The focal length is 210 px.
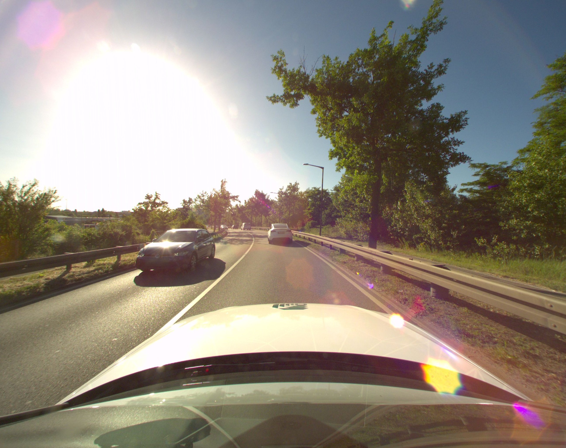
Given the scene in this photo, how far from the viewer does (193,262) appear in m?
7.67

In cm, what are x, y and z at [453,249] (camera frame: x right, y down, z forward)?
(892, 138, 1133)

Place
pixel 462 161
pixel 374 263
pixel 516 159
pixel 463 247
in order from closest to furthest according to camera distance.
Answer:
pixel 462 161
pixel 374 263
pixel 463 247
pixel 516 159

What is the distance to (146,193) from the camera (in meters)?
33.2

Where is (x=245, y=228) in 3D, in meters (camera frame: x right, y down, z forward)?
(-10.53, 1.40, 54.25)

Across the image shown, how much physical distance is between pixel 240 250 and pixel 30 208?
344 inches

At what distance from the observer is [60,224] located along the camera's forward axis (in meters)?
11.4

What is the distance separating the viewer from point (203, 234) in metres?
8.98

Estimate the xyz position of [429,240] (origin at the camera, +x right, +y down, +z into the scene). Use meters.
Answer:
(8.44, 1.01, 12.54)

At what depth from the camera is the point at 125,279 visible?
19.7ft

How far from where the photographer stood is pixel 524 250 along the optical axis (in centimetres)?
934

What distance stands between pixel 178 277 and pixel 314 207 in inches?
1961

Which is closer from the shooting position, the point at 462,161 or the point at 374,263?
the point at 462,161

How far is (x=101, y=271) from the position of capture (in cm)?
666

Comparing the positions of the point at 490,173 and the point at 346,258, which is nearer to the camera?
the point at 346,258

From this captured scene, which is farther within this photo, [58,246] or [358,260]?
[58,246]

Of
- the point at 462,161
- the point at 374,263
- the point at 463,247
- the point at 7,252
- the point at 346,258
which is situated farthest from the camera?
the point at 463,247

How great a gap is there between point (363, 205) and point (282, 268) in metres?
12.8

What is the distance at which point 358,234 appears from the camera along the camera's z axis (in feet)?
61.1

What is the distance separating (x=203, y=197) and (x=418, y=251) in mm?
24703

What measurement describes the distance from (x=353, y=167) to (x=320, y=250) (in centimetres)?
456

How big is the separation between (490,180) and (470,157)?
11.2 meters

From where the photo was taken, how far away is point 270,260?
8802 millimetres
